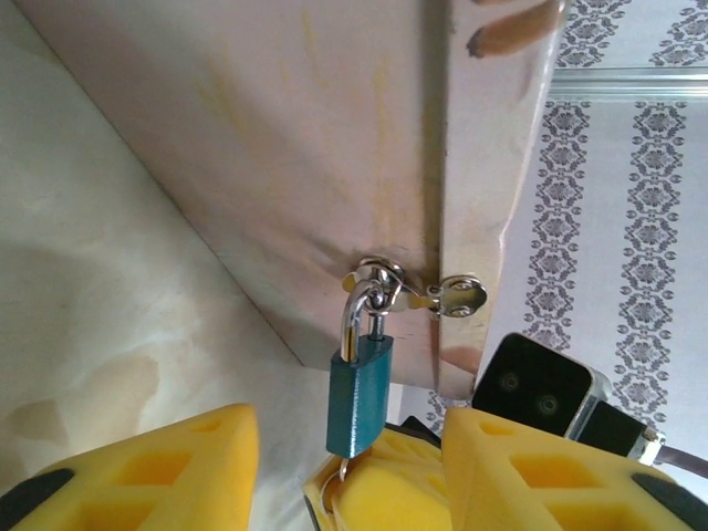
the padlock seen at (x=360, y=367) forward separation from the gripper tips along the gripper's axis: 0.6 in
